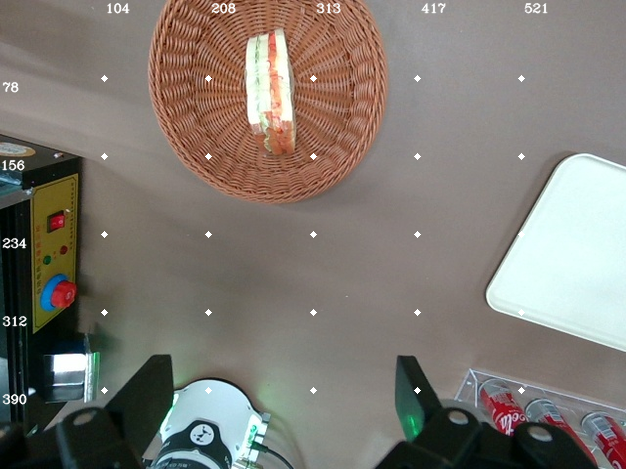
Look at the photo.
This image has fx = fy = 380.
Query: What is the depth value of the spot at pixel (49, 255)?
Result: 544 millimetres
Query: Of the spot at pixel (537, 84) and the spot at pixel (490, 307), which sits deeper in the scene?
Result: The spot at pixel (490, 307)
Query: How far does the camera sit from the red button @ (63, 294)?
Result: 574 millimetres
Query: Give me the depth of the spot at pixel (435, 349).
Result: 659 millimetres
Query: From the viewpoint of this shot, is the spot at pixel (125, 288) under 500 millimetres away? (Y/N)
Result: N
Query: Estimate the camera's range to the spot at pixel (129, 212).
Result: 597 millimetres
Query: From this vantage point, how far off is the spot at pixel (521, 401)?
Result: 673 millimetres
